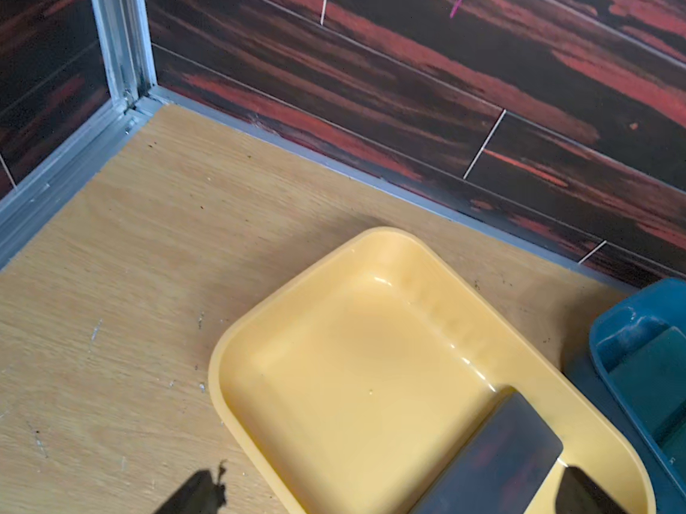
* **sideways and up-down fingertip shift to the black pencil case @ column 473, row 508:** 81 millimeters right / 242 millimeters down.
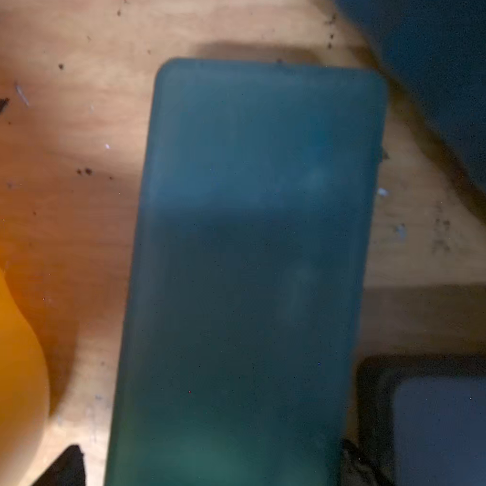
* **sideways and up-down fingertip shift to the dark green pencil case @ column 243, row 290:** 6 millimeters right / 45 millimeters up.
